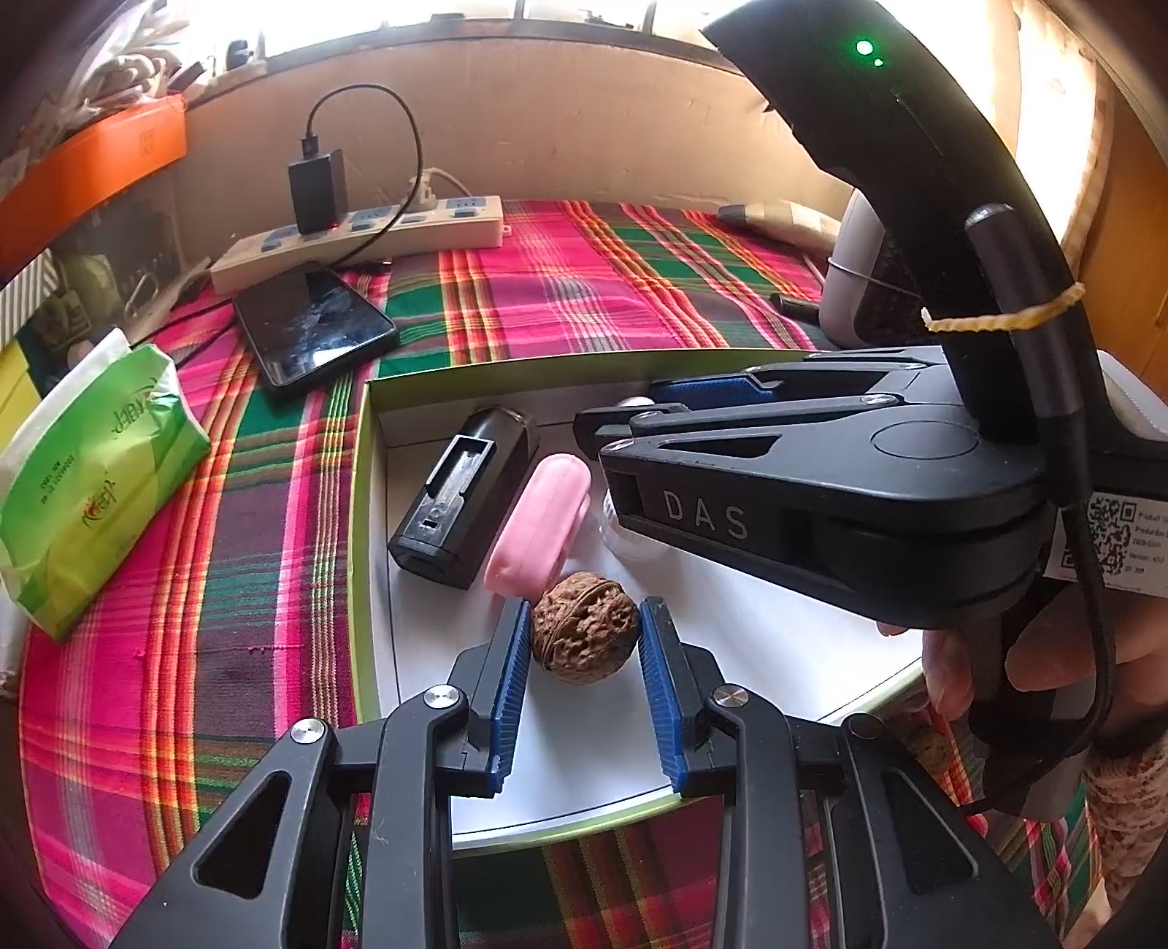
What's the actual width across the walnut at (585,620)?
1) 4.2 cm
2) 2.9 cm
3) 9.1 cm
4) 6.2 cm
2
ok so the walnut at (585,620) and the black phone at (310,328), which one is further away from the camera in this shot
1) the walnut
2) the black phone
2
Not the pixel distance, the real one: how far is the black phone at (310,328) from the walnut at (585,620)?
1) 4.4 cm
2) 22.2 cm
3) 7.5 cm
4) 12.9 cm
2
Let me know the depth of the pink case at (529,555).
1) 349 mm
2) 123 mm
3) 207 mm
2
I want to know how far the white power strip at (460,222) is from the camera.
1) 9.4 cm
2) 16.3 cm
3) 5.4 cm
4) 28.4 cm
4
